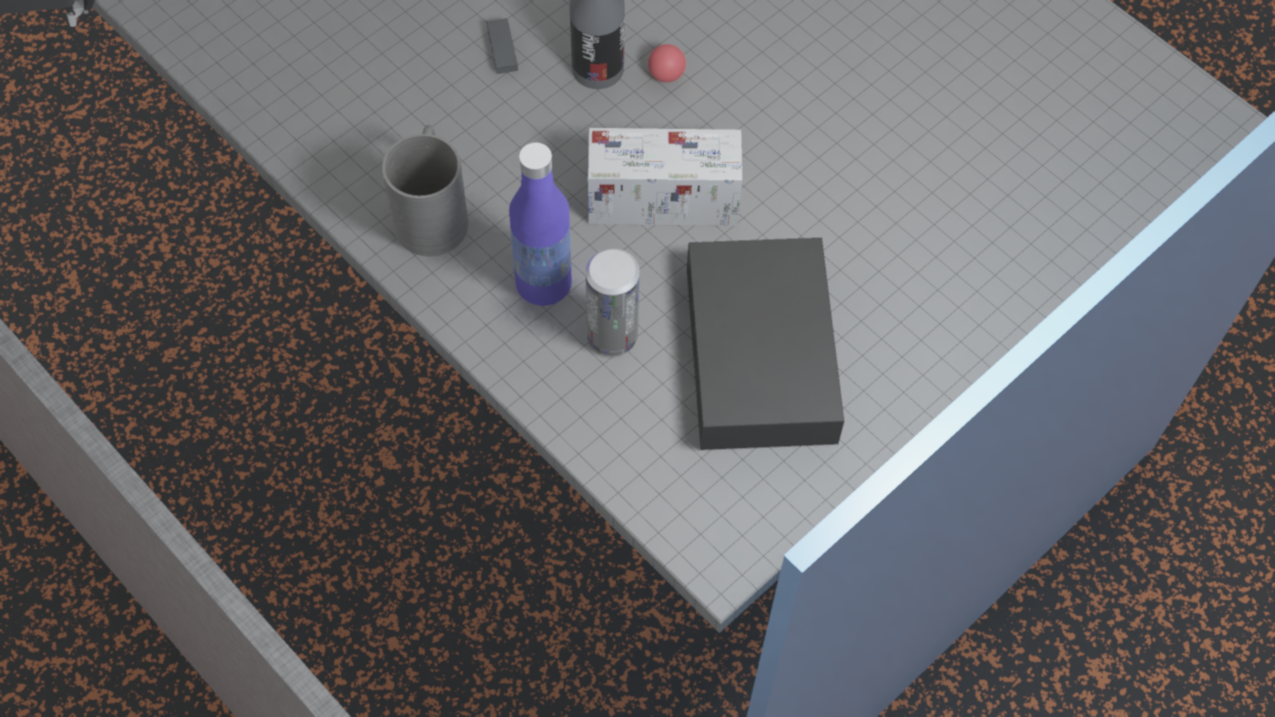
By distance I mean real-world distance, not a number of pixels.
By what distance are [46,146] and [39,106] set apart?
0.082m

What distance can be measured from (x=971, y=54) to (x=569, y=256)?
557mm

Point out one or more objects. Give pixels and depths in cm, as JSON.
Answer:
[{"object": "can", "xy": [612, 301], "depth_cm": 171.4}, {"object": "box", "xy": [664, 176], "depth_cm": 181.9}]

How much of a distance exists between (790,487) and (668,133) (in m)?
0.398

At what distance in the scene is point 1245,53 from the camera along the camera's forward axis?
2.963 metres

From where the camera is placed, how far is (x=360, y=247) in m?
1.878

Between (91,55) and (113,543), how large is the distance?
119.5cm

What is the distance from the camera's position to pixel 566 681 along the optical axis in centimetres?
242.4

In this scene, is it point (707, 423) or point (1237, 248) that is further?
point (1237, 248)

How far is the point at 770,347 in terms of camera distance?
1.765m

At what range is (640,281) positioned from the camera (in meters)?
1.862

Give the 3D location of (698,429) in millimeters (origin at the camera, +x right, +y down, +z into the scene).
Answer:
(62, 72, 1778)

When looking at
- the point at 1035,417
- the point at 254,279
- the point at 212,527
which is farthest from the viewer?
the point at 254,279

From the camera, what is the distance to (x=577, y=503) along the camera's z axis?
2.551 m

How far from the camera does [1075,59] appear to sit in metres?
2.011

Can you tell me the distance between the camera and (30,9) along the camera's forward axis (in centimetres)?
179.0

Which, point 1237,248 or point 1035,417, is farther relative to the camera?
point 1237,248

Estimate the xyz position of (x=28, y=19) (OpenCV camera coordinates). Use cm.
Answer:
(-103.0, -57.4, 296.2)
